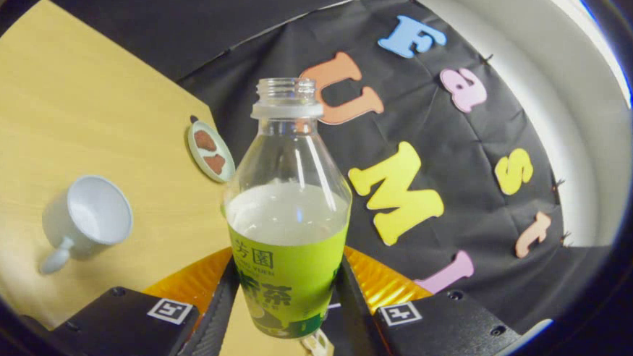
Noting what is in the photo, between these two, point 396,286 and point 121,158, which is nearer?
point 396,286

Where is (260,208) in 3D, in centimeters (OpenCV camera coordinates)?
(-2.3, 1.5, 9.6)

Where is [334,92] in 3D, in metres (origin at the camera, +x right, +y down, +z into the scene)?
(0.073, -0.361, 0.809)

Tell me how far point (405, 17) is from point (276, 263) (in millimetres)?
1324

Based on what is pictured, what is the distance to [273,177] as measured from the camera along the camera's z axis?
9.7 cm

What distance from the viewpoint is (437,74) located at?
0.813 metres

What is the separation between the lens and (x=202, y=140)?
0.642 m

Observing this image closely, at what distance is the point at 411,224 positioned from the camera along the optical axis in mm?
760

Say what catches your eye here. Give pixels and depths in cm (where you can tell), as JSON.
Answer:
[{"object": "clear bottle", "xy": [289, 224]}, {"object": "white cup", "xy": [91, 218]}, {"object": "small round coaster", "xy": [210, 150], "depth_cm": 66.6}, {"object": "wooden table", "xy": [60, 101]}]

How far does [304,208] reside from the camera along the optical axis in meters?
0.097

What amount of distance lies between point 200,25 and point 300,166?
91.5 cm

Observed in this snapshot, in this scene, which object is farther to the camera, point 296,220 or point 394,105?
point 394,105

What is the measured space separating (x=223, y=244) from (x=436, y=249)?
0.710m

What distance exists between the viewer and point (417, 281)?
715mm

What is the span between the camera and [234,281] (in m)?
0.117

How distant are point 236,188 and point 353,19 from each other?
1.138m

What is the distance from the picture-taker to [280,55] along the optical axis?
795 mm

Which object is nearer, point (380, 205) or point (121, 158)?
point (121, 158)
